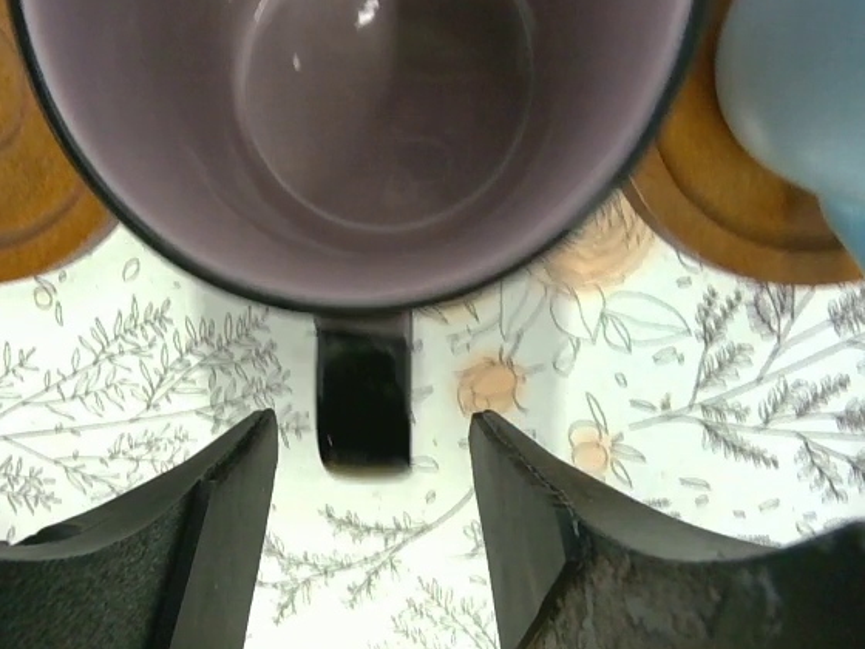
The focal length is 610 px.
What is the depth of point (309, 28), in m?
0.149
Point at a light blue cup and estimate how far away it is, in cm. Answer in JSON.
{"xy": [803, 81], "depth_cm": 10.8}
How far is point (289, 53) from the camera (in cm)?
15.2
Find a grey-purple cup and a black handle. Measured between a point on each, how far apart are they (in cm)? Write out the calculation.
Grey-purple cup: at (357, 112), depth ≈ 15.6 cm
Black handle: at (366, 391), depth ≈ 9.6 cm
Offset in the image plane ≈ 6.8 cm
Depth offset = 15.6 − 9.6 = 6.0 cm
Total distance = √(offset in the image plane² + depth offset²) = √(6.8² + 6.0²) = 9.1 cm
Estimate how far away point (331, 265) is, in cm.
9.3
